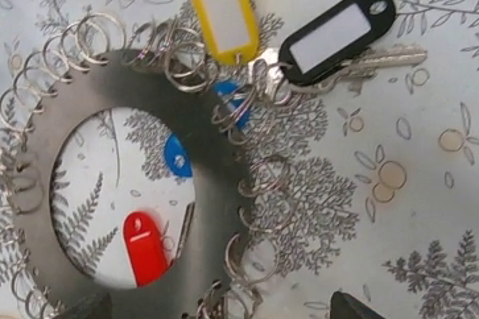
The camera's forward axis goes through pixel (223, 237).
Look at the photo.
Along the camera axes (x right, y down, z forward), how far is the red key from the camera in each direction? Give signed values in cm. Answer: (-3.9, 0.0, 24.5)
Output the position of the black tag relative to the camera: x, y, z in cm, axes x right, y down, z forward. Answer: (4.7, -8.0, 20.2)
